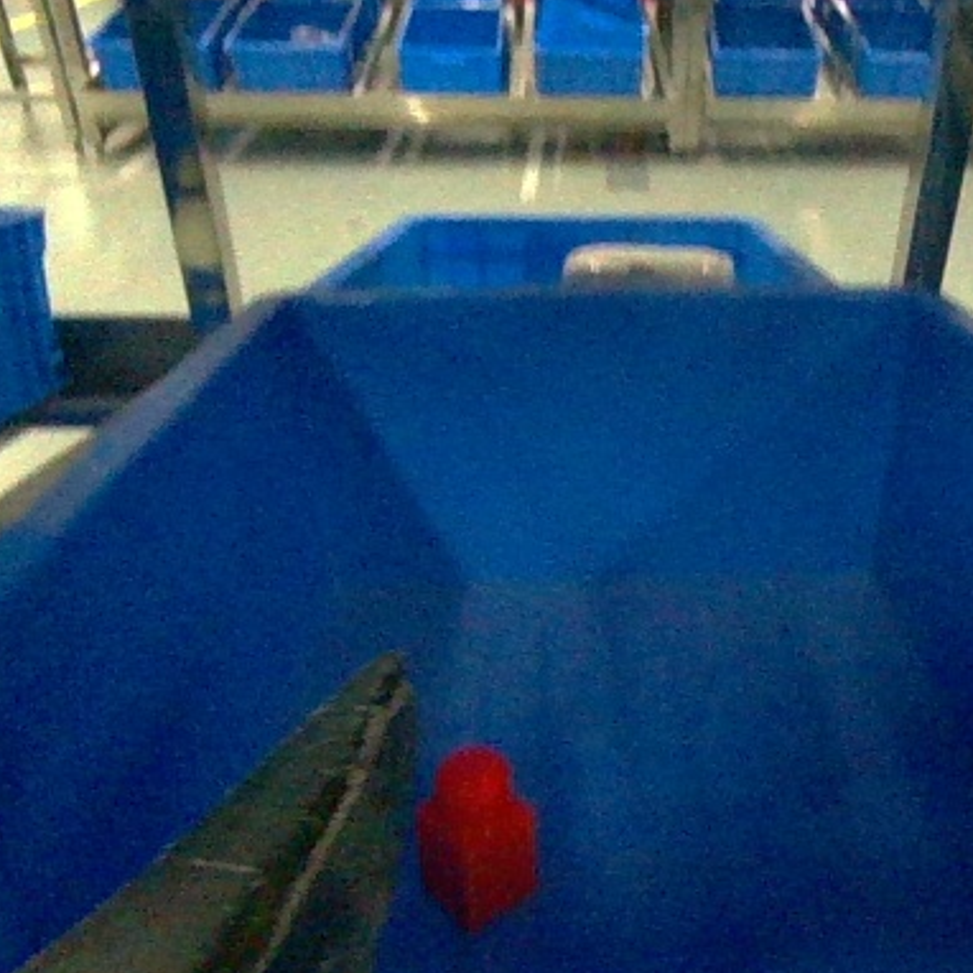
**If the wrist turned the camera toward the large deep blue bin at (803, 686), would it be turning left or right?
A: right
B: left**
A: right

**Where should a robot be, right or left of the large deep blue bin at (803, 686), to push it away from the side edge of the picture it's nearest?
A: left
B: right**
B: right

